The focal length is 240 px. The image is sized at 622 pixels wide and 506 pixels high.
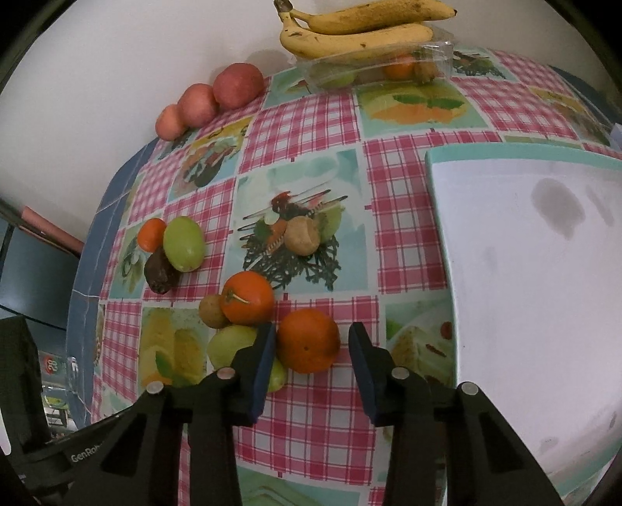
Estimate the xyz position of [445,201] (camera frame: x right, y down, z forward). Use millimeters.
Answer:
(89, -43, 134)

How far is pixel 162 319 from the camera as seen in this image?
0.199 meters

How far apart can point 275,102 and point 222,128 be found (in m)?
0.082

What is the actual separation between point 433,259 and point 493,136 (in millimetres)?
126

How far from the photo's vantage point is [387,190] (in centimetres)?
15.6

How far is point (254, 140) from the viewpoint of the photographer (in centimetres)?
23.0

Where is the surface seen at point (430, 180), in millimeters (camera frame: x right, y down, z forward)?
(68, -49, 115)

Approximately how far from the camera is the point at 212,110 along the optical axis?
0.296 metres

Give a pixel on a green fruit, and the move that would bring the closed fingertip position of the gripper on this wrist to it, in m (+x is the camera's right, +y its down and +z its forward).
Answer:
[184,243], offset (-0.104, -0.056, 0.047)

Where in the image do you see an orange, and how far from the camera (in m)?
(308, 341), 0.114 m

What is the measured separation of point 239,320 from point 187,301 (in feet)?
0.281

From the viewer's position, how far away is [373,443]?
0.107 meters

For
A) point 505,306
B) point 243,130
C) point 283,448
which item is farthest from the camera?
point 243,130

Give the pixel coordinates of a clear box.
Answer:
(373, 66)

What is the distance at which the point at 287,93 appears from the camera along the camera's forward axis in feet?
0.852

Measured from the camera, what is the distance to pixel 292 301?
6.14 inches

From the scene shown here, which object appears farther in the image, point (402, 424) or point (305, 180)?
point (305, 180)

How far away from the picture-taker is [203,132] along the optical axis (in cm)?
30.5

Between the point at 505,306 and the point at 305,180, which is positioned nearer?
the point at 505,306

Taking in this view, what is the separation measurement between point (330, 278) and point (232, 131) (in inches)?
9.39

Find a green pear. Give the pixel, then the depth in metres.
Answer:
[229, 346], 0.124 metres
